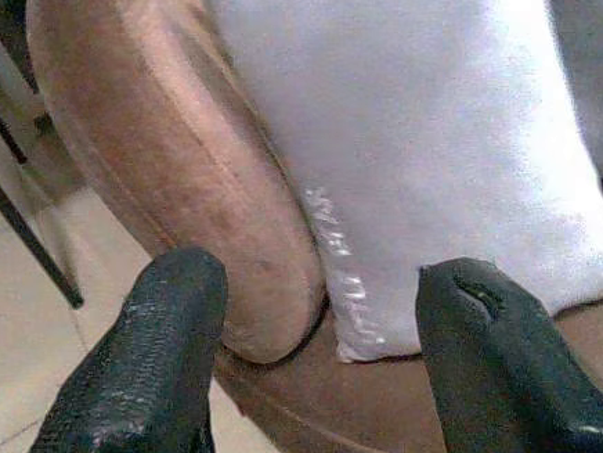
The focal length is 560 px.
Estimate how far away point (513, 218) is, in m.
0.459
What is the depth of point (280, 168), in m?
0.516
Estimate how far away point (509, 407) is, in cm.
6.8
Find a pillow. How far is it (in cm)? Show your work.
Location: (408, 90)
Endpoints: (278, 156), (558, 57)
Size in the image = √((558 - 278)² + (156 - 57)²) = 297 px
Physical size ≈ 24.4 cm
Depth = focal length · physical size / size in the image = 560 · 24.4 / 297 = 46.0 cm
